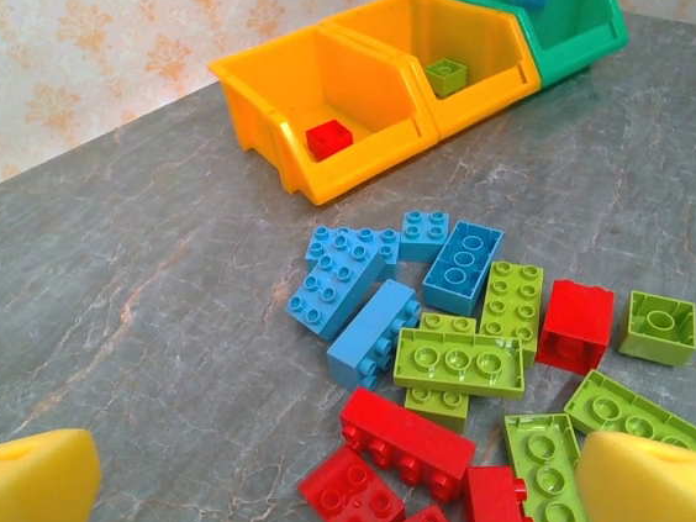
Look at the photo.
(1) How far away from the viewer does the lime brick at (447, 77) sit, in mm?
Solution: 478 mm.
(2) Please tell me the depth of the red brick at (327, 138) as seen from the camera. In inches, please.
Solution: 17 in.
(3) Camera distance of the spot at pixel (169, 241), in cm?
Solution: 39 cm.
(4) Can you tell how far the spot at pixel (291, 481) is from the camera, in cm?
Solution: 25 cm.
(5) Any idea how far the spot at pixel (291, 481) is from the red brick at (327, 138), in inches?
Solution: 11 in.
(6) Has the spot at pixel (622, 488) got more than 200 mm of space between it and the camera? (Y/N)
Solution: N.
